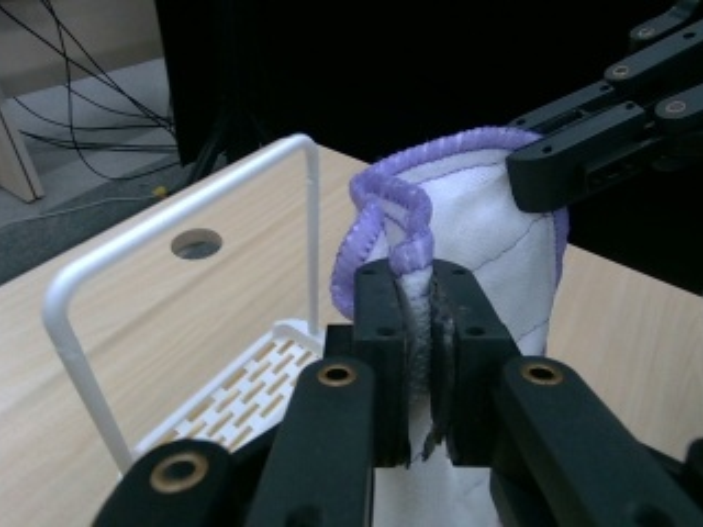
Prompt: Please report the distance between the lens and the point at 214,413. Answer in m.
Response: 0.328m or so.

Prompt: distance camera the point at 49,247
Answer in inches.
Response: 54.8in or so.

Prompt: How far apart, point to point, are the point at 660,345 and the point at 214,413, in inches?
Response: Approximately 15.2in.

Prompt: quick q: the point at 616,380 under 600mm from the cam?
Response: yes

